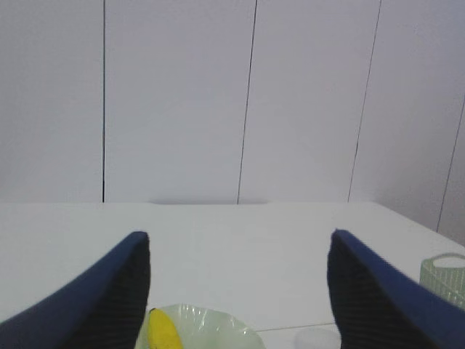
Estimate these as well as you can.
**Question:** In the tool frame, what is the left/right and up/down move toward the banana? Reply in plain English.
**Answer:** Move 9cm to the left and 28cm down.

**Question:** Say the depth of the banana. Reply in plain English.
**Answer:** 44cm from the camera.

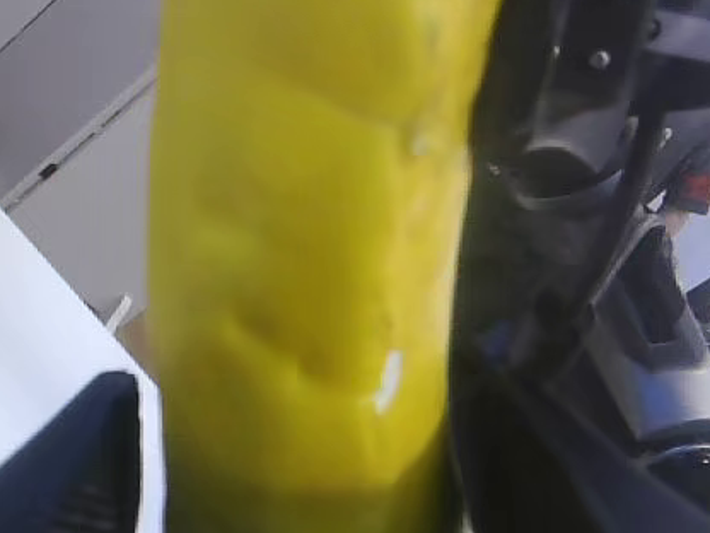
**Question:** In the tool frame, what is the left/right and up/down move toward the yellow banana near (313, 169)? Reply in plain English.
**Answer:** Move 0cm to the left and 5cm up.

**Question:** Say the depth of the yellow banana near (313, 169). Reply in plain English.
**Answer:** 9cm from the camera.

